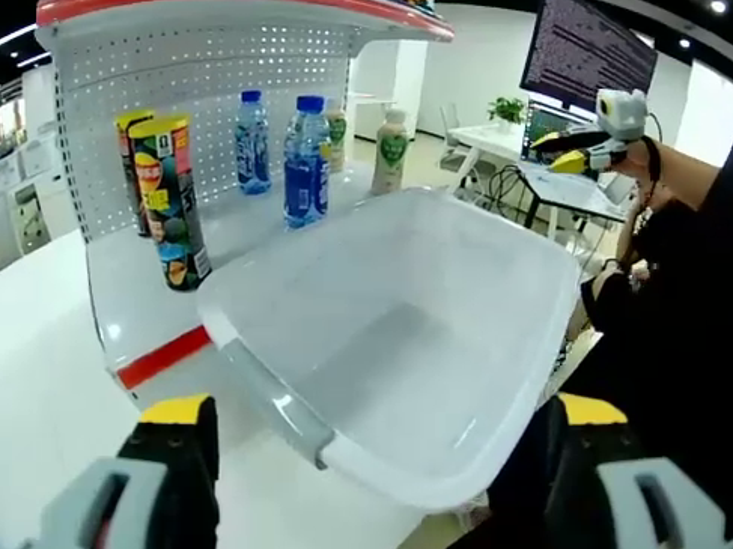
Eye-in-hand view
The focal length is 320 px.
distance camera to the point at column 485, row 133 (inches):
91
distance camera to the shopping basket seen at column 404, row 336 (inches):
22
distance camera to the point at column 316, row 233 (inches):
16
